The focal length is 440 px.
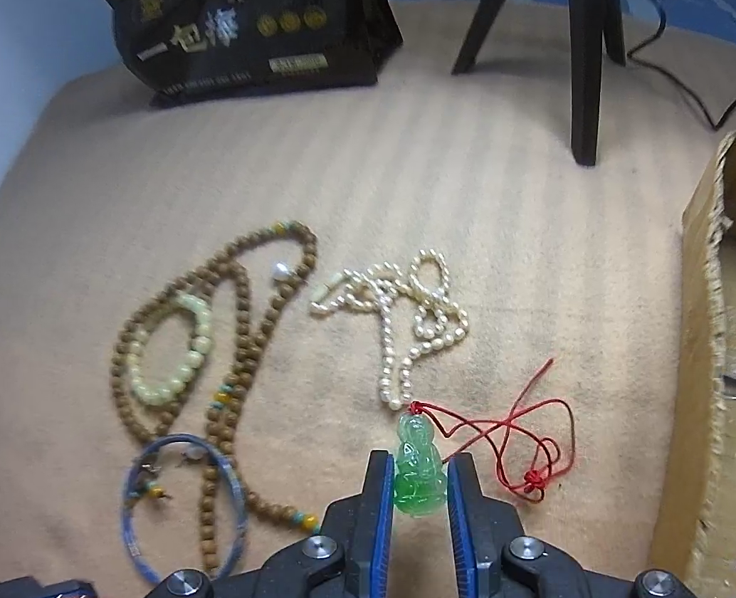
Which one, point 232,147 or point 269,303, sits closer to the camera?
point 269,303

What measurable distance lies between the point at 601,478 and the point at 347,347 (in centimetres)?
11.5

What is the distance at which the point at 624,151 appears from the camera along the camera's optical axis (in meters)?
0.209

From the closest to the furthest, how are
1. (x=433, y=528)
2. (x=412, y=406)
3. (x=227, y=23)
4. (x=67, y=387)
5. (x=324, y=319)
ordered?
(x=433, y=528)
(x=412, y=406)
(x=324, y=319)
(x=67, y=387)
(x=227, y=23)

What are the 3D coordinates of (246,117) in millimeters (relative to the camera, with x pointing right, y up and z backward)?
(-92, 136, -299)

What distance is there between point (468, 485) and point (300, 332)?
11.5 cm

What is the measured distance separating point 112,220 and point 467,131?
9.91 inches

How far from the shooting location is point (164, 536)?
0.521 feet

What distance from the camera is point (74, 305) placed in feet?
0.815

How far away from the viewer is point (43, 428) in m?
0.206

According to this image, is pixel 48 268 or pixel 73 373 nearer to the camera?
pixel 73 373

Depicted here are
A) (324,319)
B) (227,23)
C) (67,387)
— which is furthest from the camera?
(227,23)

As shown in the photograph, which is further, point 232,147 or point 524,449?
point 232,147

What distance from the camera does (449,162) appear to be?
22.7cm

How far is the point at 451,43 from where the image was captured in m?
0.297

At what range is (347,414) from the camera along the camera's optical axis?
16.9 cm

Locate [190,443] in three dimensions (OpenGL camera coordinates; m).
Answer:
(-0.082, -0.063, -0.178)

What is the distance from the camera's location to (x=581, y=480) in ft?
0.439

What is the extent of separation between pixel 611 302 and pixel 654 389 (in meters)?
0.042

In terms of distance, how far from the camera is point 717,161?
0.385ft

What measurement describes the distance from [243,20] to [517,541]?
1.143 feet

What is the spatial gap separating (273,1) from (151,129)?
159mm

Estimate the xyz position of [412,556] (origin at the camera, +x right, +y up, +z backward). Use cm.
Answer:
(1.4, -9.1, -13.5)
